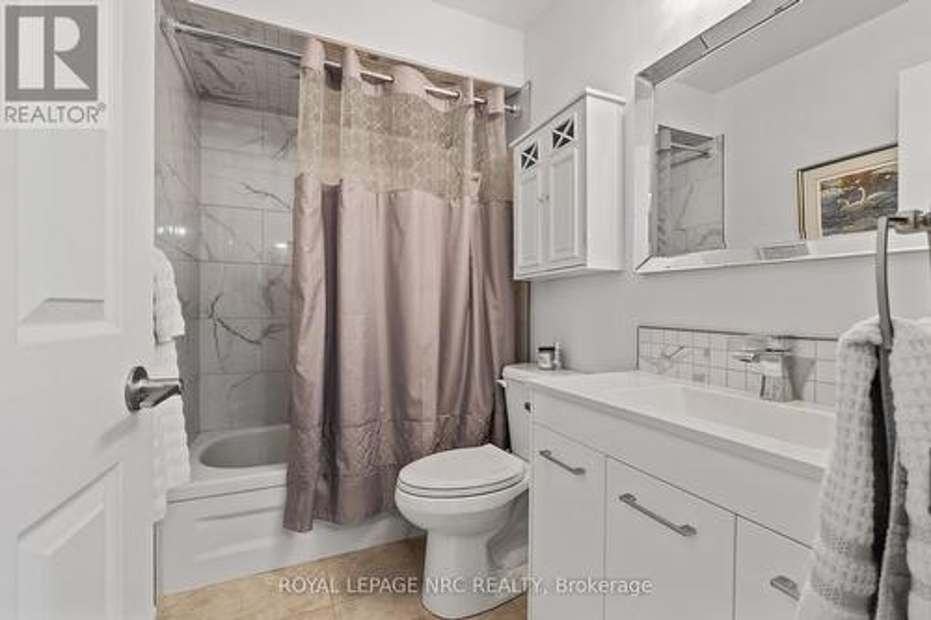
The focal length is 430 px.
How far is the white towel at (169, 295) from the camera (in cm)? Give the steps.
Opposite edges: (160, 249), (167, 343)
Real span ~ 27.1 cm
Apparent span = sqrt((167 - 160)**2 + (343 - 249)**2) = 94 px
Depth = focal length * real span / apparent span = 430 * 27.1 / 94 = 124.0 cm
